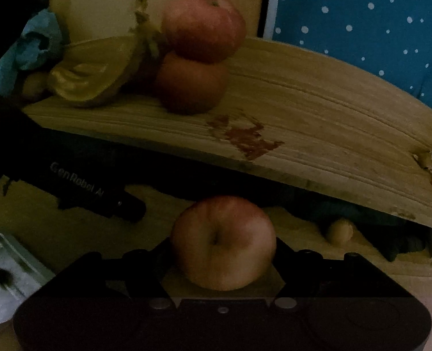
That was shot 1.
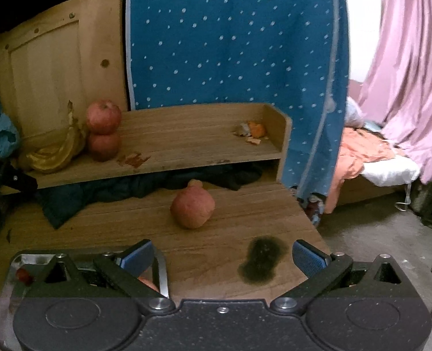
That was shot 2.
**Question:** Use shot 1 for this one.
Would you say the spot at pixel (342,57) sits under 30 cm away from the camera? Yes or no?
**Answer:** Yes

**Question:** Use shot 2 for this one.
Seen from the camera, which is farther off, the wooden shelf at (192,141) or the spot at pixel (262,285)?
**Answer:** The wooden shelf at (192,141)

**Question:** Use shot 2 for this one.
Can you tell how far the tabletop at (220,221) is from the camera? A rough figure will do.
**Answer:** Around 35 cm

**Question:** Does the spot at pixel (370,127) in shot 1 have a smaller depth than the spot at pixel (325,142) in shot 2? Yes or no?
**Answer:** Yes

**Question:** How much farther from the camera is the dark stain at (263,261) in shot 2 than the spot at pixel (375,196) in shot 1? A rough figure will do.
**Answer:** 14 cm

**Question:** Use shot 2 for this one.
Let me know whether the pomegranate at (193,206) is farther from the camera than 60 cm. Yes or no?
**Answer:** No

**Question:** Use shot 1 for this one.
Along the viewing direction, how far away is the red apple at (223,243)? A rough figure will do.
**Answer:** Around 10 cm

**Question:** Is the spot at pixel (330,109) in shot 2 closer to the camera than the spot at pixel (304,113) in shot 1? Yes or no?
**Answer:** No

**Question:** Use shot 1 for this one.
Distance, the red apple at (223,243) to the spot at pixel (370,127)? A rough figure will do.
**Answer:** Around 21 cm

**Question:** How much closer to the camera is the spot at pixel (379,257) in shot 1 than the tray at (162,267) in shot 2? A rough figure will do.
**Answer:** 10 cm

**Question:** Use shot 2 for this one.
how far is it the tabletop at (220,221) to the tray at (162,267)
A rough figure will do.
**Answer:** Around 13 cm

